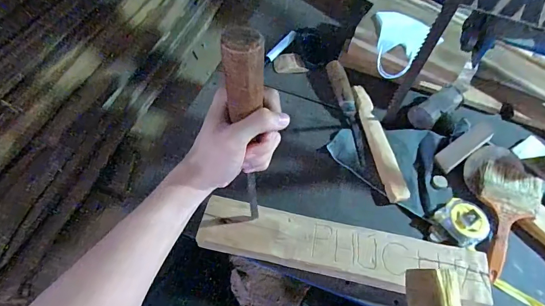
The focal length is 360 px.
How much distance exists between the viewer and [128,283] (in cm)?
31.1

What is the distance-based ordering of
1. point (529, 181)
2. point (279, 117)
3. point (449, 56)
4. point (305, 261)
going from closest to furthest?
point (279, 117)
point (305, 261)
point (529, 181)
point (449, 56)

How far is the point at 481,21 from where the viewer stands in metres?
0.462

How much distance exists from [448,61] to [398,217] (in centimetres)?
29.5

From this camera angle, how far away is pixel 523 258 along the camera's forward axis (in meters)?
0.533

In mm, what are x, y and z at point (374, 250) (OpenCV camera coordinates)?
(141, 135, 493)

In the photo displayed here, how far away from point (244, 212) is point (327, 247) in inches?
4.87

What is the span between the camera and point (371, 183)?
0.587 metres

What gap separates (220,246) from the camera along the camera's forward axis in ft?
1.594

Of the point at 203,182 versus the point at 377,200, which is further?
the point at 377,200

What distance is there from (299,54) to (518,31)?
1.257 ft

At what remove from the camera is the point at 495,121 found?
2.244ft

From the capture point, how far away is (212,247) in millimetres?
484

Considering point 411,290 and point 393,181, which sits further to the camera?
point 393,181

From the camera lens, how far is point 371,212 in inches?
22.59

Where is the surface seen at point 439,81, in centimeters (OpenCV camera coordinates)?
(30.9, -13.3, 65.8)

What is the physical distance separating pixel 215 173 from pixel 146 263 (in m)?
0.100

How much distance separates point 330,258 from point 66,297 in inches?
12.27

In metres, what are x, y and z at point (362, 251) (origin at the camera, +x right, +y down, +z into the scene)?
(0.123, 0.136, 0.492)

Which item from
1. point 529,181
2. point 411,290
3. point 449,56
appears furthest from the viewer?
point 449,56

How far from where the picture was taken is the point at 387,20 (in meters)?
0.668

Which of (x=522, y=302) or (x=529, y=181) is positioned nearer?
(x=522, y=302)

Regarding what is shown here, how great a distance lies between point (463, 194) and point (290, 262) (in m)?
0.315
